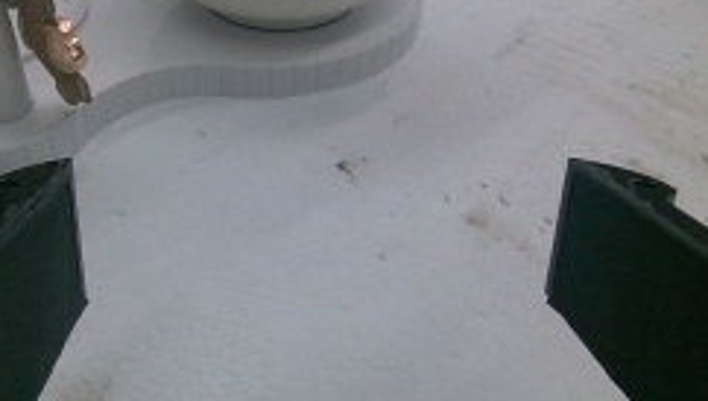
<question>how far away is pixel (522, 232) from the camera in this shot
(Unit: mm)</question>
<answer>230 mm</answer>
<question>What is the depth value of pixel (671, 89)? (Unit: mm)</question>
<answer>309 mm</answer>
<question>Distance of pixel (288, 13) from the lens? (Unit: mm)</question>
<answer>260 mm</answer>
<question>So which is further, pixel (569, 220) or pixel (329, 396)?</question>
<answer>pixel (329, 396)</answer>
